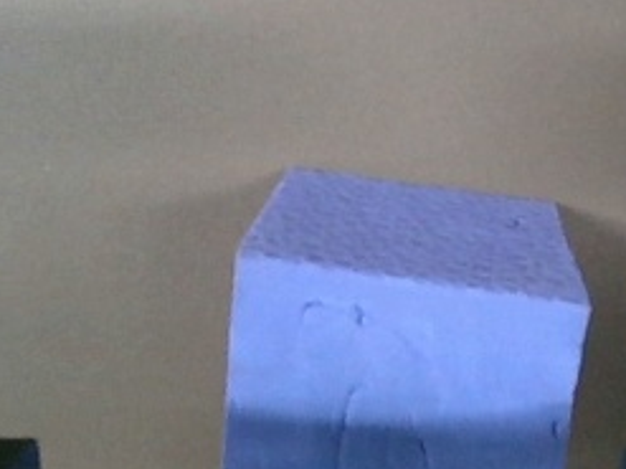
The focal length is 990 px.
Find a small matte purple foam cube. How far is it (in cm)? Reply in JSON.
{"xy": [411, 318], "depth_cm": 16.0}
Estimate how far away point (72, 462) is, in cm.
23.6
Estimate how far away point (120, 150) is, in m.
0.218
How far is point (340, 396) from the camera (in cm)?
16.3
